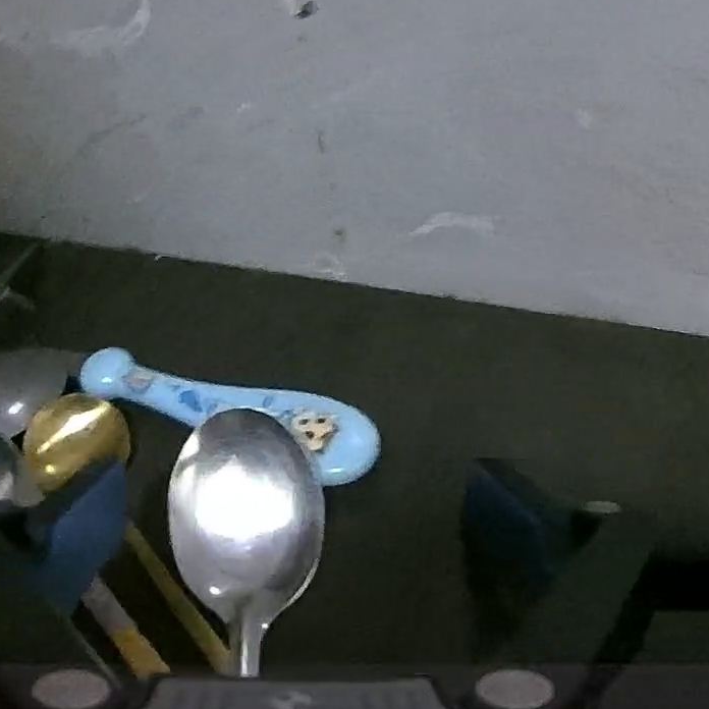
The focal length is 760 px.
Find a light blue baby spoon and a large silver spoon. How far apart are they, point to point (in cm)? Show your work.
Light blue baby spoon: at (343, 442), depth ≈ 17.3 cm
Large silver spoon: at (247, 493), depth ≈ 13.9 cm
Gap in the image plane ≈ 2.0 cm
Depth gap = 17.3 − 13.9 = 3.4 cm
Total distance = √(gap in the image plane² + depth gap²) = √(2.0² + 3.4²) = 3.9 cm
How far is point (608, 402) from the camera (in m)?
0.175
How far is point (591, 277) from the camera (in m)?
0.188
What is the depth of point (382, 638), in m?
0.145
